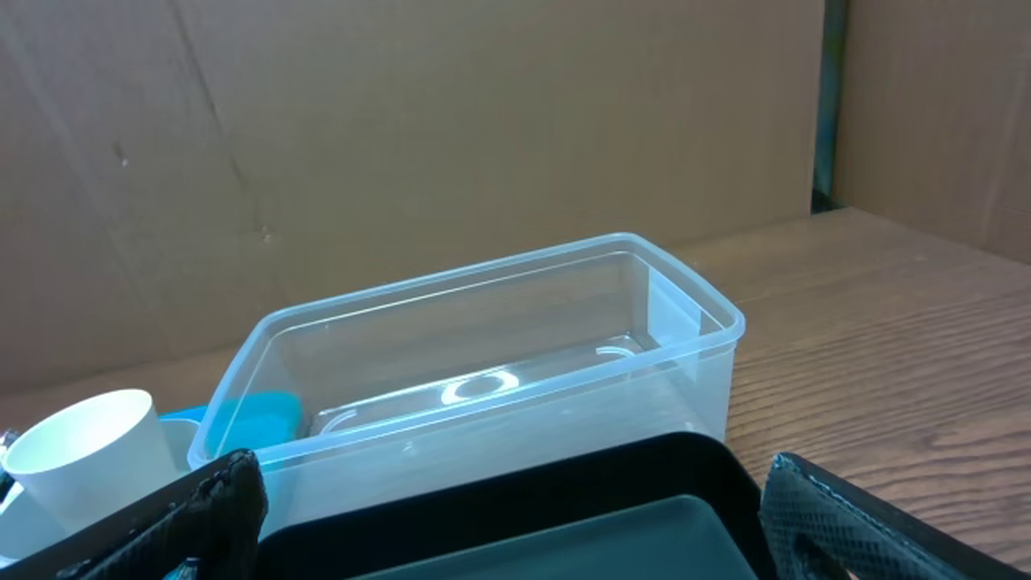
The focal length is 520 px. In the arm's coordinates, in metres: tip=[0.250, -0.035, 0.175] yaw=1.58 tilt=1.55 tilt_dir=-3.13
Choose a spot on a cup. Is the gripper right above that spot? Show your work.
Cup: pixel (89, 451)
Where the gripper would land: below the image
Offset right in the image ≈ -0.261 m
Offset up in the image ≈ 0.152 m
Image right, in the arm's axes = (cos(yaw), sin(yaw)) = (cos(1.58), sin(1.58)) = (-0.009, 1.000)
Image up, in the arm's axes = (-sin(yaw), cos(yaw)) = (-1.000, -0.009)
Move = offset right × image right + offset up × image up = -0.261 × (-0.009, 1.000) + 0.152 × (-1.000, -0.009) = (-0.150, -0.262) m
Target = tip + move = (0.250, -0.035) + (-0.150, -0.262) = (0.100, -0.297) m
Length of the move = √((-0.150)² + (-0.262)²) = 0.302 m
Lined up (within 0.02 m)? 0.302 ≥ 0.02, so no
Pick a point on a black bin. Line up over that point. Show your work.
Black bin: pixel (563, 516)
Where the gripper would land: below the image
Offset right in the image ≈ -0.001 m
Offset up in the image ≈ 0.145 m
Image right, in the arm's axes = (cos(yaw), sin(yaw)) = (cos(1.58), sin(1.58)) = (-0.009, 1.000)
Image up, in the arm's axes = (-sin(yaw), cos(yaw)) = (-1.000, -0.009)
Move = offset right × image right + offset up × image up = -0.001 × (-0.009, 1.000) + 0.145 × (-1.000, -0.009) = (-0.145, -0.002) m
Target = tip + move = (0.250, -0.035) + (-0.145, -0.002) = (0.105, -0.037) m
Length of the move = √((-0.145)² + (-0.002)²) = 0.145 m
Already lined up (within 0.02 m)? 0.145 ≥ 0.02, so no
